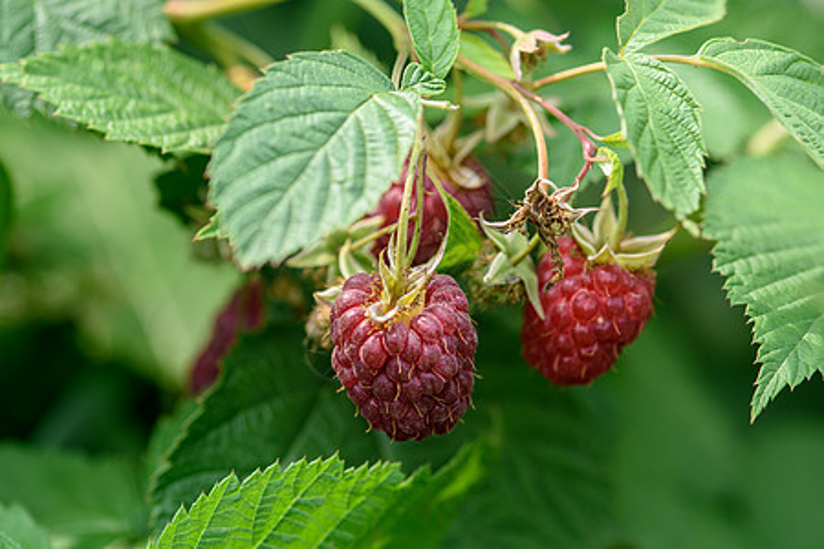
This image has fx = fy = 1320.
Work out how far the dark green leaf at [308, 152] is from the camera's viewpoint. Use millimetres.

Its depth is about 160 millimeters.

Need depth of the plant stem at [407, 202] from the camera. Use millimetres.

About 172 millimeters.

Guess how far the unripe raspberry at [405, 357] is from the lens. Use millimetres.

Close to 174 millimeters.

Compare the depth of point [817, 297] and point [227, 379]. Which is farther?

I'd go with point [227, 379].

